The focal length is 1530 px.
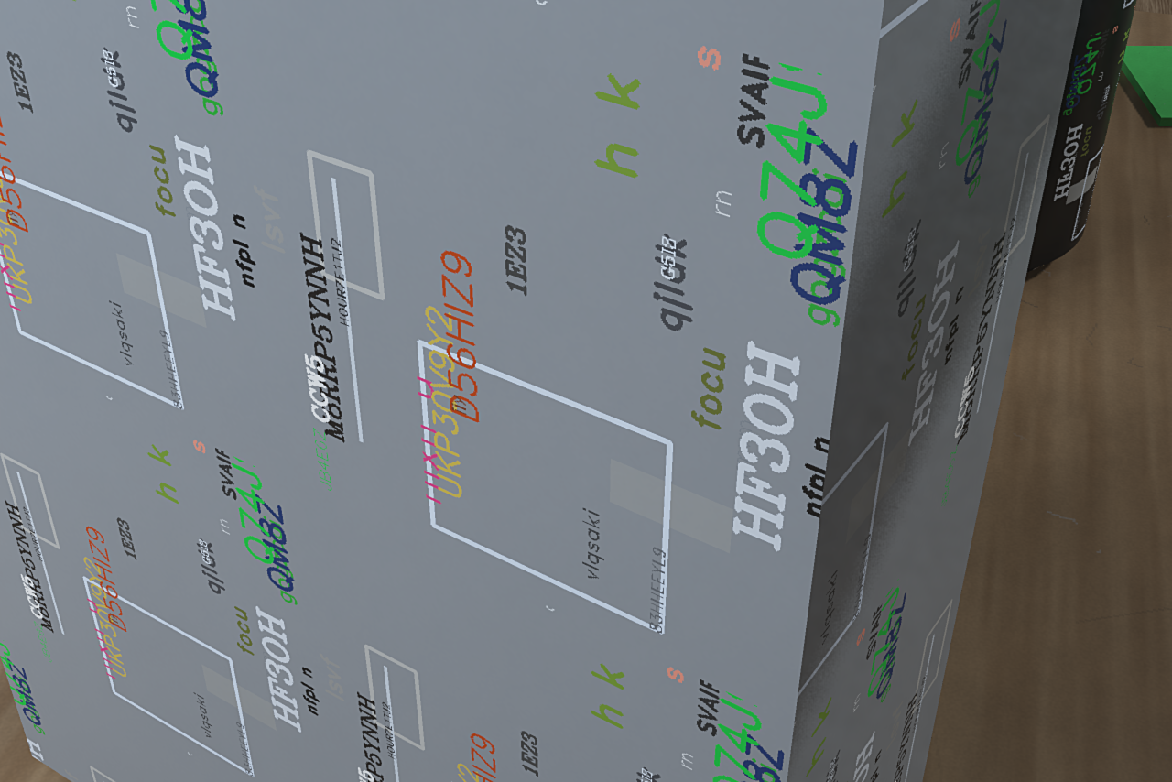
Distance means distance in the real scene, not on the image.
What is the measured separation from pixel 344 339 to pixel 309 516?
3.5cm

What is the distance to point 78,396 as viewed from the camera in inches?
9.07

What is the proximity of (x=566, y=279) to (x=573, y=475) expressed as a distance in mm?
26

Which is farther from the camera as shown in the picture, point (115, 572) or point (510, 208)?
point (115, 572)

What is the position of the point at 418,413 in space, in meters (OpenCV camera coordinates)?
(-0.020, 0.003, 0.185)

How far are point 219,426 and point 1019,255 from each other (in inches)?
4.32

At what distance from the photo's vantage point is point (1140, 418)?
1.354ft

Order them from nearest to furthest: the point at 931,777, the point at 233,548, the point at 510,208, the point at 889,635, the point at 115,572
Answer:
the point at 510,208 → the point at 889,635 → the point at 233,548 → the point at 115,572 → the point at 931,777

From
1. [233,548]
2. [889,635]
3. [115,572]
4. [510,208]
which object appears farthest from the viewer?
[115,572]

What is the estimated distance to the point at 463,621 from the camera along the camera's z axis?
203mm

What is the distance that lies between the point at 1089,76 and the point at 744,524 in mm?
311

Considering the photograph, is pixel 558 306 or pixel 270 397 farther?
pixel 270 397

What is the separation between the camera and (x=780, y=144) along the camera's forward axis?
0.14m

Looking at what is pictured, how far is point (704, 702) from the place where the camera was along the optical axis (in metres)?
0.18

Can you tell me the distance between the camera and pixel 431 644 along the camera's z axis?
21.0cm

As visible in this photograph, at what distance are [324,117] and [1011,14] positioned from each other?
2.90 inches

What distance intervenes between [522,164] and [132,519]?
0.379 ft

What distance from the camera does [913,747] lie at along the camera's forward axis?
241 mm

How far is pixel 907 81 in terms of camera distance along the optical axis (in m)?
0.14

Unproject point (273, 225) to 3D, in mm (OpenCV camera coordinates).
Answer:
(-38, -20, 183)

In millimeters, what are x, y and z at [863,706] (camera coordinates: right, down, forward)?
(37, 42, 202)

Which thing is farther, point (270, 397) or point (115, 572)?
point (115, 572)

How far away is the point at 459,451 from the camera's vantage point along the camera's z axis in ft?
0.61
